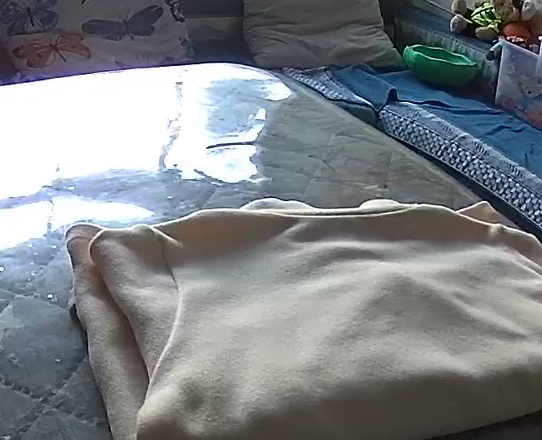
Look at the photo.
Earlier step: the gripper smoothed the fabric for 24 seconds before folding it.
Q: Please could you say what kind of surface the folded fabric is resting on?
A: It is resting on a tabletop with a shiny, clear covering over a quilted-looking pattern.
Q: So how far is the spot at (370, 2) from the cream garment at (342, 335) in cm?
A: The distance is about 225.6 centimeters.
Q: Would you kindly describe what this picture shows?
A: A folded cream-coloured garment lies on a table with a shiny clear cover, with cushions, blue cloth, a green bowl and soft toys in the background.
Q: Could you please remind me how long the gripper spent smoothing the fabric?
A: It spent 24 seconds smoothing the fabric.
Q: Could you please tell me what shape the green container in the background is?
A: It is a rounded, bowl-like shape.
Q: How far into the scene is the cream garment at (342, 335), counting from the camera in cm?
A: About 24.3 centimeters from the camera.
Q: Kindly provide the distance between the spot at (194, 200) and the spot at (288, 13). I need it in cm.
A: Straight line: 190.3 centimeters.
